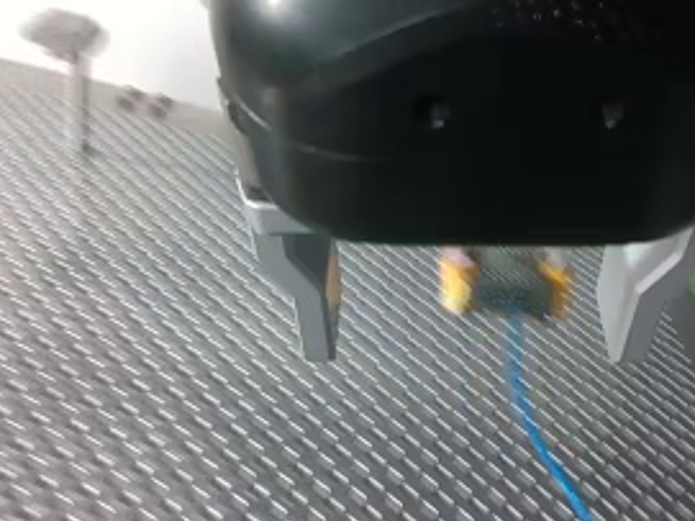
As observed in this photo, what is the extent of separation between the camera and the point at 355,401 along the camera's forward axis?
482 millimetres

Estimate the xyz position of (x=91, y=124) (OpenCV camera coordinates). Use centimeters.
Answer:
(-23.0, -12.2, 73.7)

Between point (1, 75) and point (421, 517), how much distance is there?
0.61 m

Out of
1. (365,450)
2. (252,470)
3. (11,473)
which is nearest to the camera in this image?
(11,473)

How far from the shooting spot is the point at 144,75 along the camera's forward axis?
1.20m

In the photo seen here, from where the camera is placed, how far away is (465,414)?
49.0 cm

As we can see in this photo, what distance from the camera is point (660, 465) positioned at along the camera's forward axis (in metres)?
0.48

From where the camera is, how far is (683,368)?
1.928 ft

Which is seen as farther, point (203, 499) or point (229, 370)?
point (229, 370)

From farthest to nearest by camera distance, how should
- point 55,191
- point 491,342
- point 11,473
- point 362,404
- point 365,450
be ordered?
point 55,191 → point 491,342 → point 362,404 → point 365,450 → point 11,473

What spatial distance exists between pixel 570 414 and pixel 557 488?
2.96 inches

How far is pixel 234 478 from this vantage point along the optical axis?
412 mm

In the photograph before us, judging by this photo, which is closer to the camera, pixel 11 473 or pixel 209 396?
pixel 11 473

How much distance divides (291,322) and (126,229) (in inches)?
5.99

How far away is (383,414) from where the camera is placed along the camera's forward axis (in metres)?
0.48

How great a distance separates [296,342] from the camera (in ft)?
1.71

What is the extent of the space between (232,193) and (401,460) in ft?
1.05

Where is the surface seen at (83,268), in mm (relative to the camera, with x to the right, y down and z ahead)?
(-177, 6, 546)

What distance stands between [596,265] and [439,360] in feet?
0.81

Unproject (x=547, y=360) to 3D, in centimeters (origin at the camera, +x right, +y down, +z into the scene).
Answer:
(14.7, 7.4, 56.1)

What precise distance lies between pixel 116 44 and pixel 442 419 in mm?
911

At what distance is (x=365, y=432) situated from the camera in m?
0.46

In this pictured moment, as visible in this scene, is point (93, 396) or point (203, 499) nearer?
point (203, 499)
